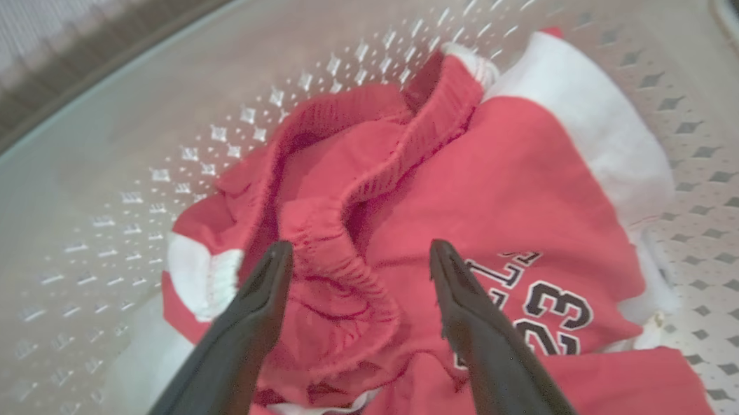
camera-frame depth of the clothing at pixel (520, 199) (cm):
13
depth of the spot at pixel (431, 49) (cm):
14
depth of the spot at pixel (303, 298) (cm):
12
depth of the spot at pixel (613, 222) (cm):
15
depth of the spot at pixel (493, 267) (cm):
14
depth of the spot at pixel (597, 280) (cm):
15
